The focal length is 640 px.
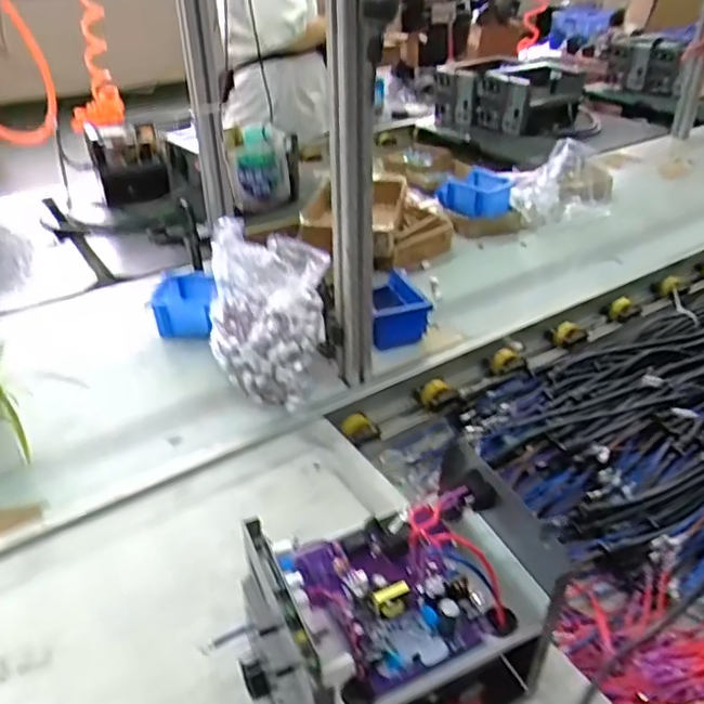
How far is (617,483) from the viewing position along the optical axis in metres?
0.838

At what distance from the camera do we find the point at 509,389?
40.38 inches

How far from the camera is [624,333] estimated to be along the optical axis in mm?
1151

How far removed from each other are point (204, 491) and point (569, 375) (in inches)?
22.15

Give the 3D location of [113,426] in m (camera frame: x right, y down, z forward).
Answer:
(-0.324, 0.101, 0.867)

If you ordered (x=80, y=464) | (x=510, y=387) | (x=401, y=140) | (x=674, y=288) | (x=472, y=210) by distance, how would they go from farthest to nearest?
1. (x=401, y=140)
2. (x=472, y=210)
3. (x=674, y=288)
4. (x=510, y=387)
5. (x=80, y=464)

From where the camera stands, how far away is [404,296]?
3.507 ft

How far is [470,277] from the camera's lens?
132.7cm

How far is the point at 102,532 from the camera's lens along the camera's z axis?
720 mm

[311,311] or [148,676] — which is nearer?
[148,676]

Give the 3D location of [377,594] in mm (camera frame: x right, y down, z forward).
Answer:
(19, 180, 475)

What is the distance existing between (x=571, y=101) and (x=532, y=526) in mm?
1819

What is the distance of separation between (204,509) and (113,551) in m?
0.107

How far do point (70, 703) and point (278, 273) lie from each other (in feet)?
1.814

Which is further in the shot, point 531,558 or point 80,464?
point 80,464

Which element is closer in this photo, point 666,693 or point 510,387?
point 666,693

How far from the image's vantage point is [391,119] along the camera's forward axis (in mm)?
2234

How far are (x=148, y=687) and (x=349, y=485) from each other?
1.005ft

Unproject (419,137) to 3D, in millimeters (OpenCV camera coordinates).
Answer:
(218, -693, 2060)

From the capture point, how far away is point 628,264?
1.254 meters

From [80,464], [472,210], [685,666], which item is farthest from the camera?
[472,210]

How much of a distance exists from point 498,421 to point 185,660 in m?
0.520

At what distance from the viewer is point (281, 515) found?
74.6 cm
